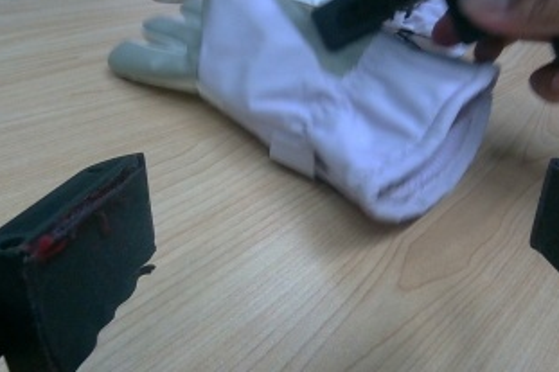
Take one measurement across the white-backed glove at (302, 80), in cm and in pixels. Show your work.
Real size ≈ 16.2 cm
Opposite edges: (202, 34), (471, 159)
Apparent size = √((471 − 202)² + (159 − 34)²) = 297 px
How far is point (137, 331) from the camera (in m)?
0.13
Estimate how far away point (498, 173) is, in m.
0.22
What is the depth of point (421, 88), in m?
0.18
